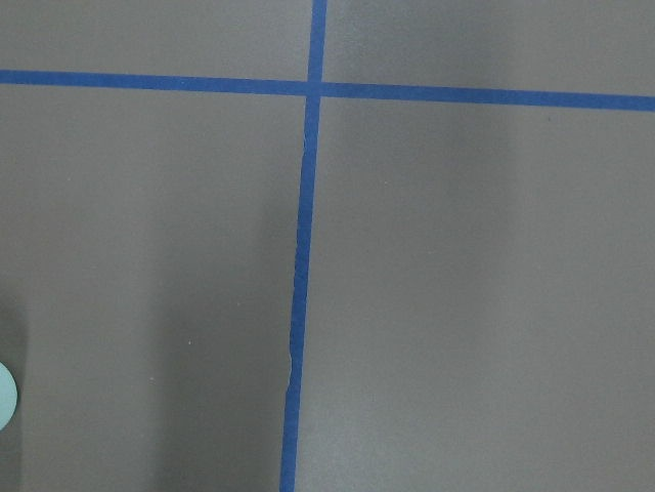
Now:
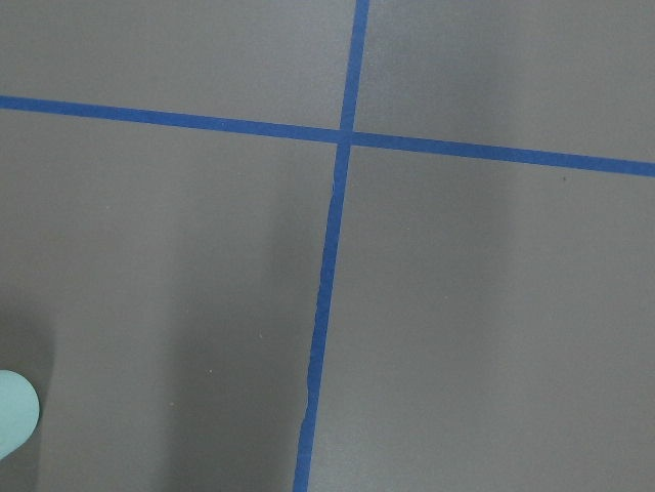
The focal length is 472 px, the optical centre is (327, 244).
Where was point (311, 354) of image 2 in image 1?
[292, 319]
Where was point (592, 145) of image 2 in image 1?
[578, 80]
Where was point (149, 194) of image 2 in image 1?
[112, 163]
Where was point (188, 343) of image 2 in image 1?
[164, 316]
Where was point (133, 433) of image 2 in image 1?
[115, 410]
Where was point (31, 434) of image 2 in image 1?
[10, 418]
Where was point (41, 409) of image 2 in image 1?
[19, 391]
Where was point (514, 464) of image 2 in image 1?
[507, 419]
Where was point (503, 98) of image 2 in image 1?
[480, 36]
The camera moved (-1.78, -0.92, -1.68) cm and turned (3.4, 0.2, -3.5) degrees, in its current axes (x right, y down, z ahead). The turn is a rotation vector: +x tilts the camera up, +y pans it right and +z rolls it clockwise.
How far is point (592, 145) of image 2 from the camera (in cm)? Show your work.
In image 1: (578, 80)
Lens distortion: small
Corrected for the turn = (578, 80) rotated by (-3.4, -0.2, 3.5) degrees = (580, 126)
Shift in y = 126 - 145 = -19 px
Pixels from centre = 126 - 244 = -118 px
Depth = (focal length × move down - pixels from centre × move ahead) / shift = (472 × (-0.92) - (-118) × (-1.68)) / (-19) = (-434.24 - 198.24) / (-19) = -632.48 / (-19) = 33.3 cm
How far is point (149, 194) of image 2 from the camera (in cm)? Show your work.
In image 1: (112, 163)
Lens distortion: small
Corrected for the turn = (112, 163) rotated by (-3.4, -0.2, 3.5) degrees = (116, 179)
Shift in x = 116 - 149 = -33 px
Pixels from centre = 116 - 327 = -211 px
Depth = (focal length × move right - pixels from centre × move ahead) / shift = (472 × (-1.78) - (-211) × (-1.68)) / (-33) = (-840.16 - 354.48) / (-33) = -1194.64 / (-33) = 36.2 cm
